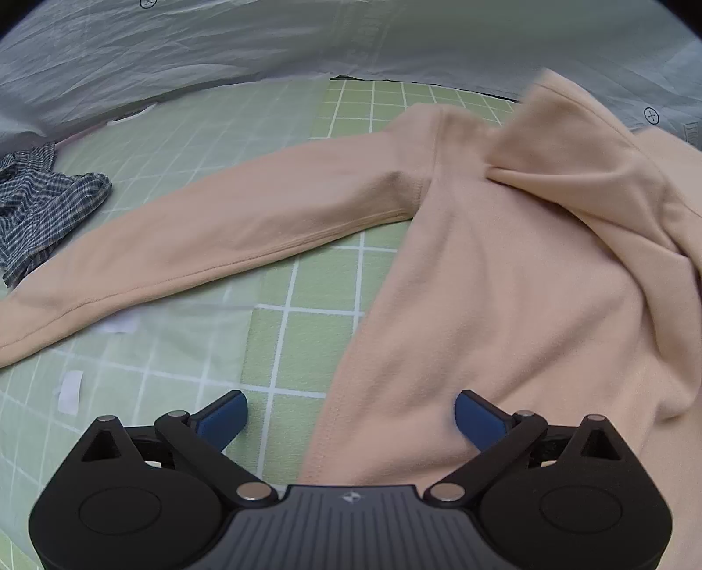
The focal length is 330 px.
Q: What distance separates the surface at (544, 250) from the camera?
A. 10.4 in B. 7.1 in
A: B
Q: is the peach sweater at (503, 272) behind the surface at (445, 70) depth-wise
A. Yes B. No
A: B
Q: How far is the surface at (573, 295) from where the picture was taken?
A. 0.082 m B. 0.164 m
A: B
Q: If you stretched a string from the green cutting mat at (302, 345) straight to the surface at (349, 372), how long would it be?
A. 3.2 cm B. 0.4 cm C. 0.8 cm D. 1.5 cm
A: A
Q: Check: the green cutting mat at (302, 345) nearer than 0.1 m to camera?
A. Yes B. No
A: B
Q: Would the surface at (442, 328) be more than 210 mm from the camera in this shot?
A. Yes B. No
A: B
